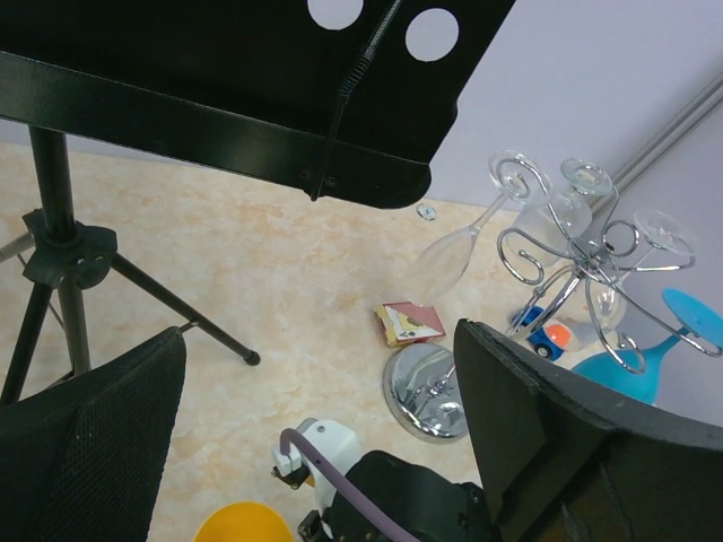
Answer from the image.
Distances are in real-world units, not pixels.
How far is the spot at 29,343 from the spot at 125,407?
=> 0.317 metres.
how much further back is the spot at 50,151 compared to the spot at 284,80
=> 0.064 metres.
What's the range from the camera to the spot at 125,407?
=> 0.099 metres.
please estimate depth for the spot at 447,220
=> 0.961 metres.
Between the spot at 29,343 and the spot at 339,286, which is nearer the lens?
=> The spot at 29,343.
